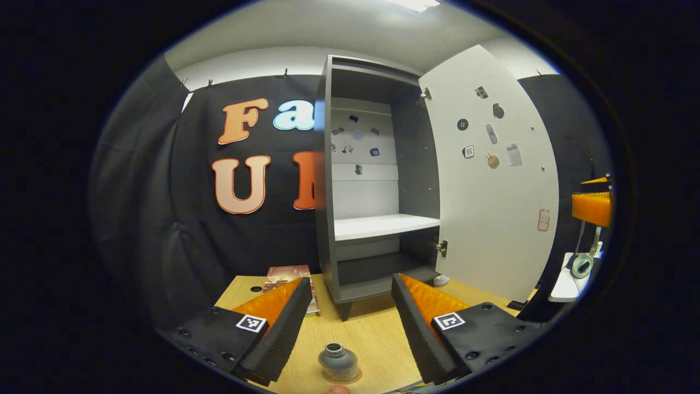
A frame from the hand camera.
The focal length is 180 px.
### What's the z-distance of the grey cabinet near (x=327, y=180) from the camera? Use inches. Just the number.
15.5

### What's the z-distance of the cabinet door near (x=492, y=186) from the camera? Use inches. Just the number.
12.4

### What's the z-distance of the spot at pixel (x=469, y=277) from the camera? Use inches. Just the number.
14.3

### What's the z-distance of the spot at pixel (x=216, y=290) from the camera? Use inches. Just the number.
27.5

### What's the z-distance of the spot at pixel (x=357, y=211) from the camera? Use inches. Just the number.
28.7

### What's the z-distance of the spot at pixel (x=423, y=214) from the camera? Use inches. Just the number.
23.6

